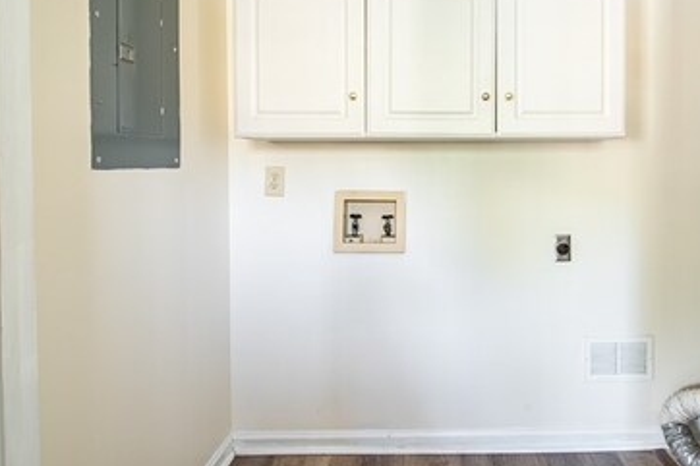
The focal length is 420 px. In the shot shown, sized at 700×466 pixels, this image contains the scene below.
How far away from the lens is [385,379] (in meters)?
1.90

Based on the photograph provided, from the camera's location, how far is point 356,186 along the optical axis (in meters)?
1.81

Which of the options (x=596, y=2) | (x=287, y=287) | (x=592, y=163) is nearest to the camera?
(x=596, y=2)

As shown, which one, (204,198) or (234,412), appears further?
(234,412)

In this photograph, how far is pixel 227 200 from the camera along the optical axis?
1920mm

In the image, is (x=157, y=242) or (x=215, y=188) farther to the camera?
(x=215, y=188)

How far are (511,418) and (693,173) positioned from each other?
1288 mm

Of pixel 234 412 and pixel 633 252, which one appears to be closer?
pixel 633 252

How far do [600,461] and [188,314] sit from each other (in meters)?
1.67

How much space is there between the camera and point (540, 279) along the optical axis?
5.58ft

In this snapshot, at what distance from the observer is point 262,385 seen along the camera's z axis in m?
2.02

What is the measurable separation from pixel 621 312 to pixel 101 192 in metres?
1.85

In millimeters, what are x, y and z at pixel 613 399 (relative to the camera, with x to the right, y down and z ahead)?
(1122, 694, 1705)

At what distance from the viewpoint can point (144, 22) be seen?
1312mm

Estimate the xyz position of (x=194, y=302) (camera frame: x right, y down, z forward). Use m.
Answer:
(-0.51, 0.22, 1.72)

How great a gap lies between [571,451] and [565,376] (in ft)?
0.98

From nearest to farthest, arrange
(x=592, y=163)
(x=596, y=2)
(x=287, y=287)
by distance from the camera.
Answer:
(x=596, y=2)
(x=592, y=163)
(x=287, y=287)

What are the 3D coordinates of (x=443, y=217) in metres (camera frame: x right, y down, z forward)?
(0.41, -0.07, 1.75)

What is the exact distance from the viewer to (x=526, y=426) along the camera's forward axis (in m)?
1.79

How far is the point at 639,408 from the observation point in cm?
169

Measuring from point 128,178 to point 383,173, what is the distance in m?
0.87

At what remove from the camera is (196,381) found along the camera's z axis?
1.77m

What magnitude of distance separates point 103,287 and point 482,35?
136 cm
